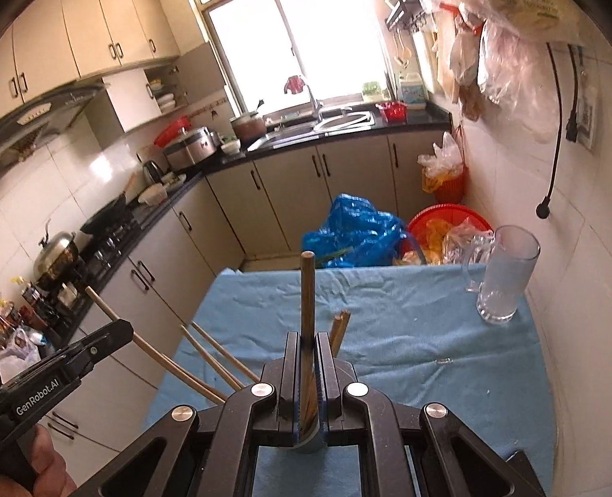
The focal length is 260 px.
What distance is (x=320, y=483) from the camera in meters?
0.229

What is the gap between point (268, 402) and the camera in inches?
2.83

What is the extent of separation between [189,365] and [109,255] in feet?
2.863

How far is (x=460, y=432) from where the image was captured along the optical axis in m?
0.050

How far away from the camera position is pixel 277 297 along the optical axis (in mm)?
527

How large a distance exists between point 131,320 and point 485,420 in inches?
48.11

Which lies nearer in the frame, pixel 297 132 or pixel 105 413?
pixel 105 413

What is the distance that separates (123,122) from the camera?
1.080 metres

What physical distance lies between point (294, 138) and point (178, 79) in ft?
3.886

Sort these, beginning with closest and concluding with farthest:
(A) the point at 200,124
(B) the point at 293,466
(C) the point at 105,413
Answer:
1. (B) the point at 293,466
2. (C) the point at 105,413
3. (A) the point at 200,124

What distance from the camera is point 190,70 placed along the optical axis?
1.462 meters

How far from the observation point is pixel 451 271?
45.0cm

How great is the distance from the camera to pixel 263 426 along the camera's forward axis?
63 mm

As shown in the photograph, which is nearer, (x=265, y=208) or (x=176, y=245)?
(x=176, y=245)

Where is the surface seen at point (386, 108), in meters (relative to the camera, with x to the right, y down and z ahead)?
(0.415, -0.739, 1.143)

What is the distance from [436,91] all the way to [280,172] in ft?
3.182

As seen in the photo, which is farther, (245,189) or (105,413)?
(245,189)

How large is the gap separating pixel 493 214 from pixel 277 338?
2.707ft

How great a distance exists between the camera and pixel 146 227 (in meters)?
1.052

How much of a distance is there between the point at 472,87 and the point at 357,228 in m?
0.636

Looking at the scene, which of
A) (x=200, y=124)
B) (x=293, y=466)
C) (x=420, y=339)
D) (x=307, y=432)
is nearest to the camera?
(x=307, y=432)

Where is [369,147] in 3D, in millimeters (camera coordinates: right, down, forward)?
(317, -520, 1201)

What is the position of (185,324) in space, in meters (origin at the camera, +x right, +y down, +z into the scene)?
(-0.651, 0.397, 1.225)
